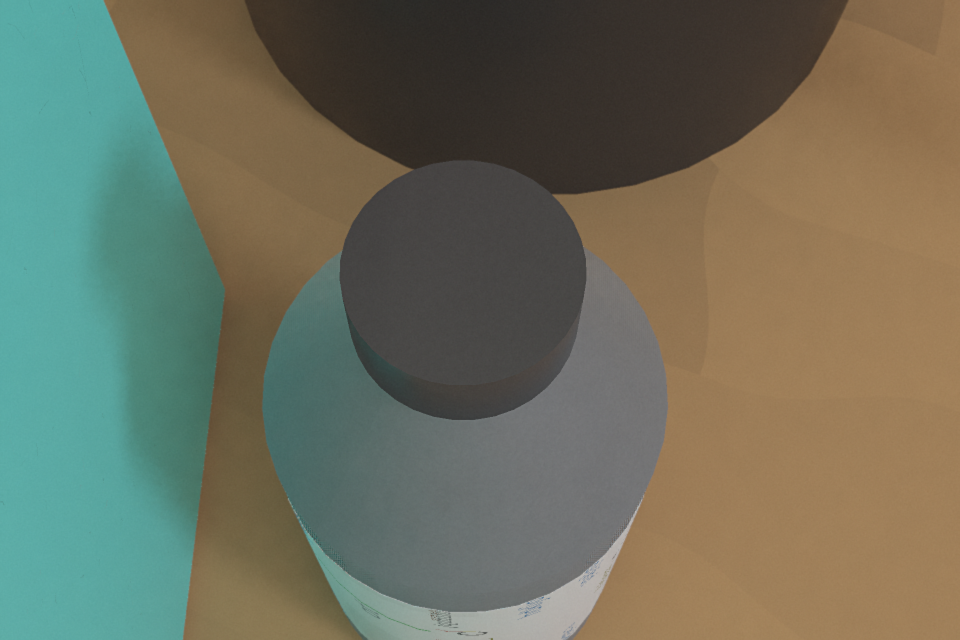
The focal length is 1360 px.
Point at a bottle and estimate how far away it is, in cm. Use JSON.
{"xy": [465, 411], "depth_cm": 16.8}
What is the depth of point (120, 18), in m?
0.35
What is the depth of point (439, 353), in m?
0.16
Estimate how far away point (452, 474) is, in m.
0.18
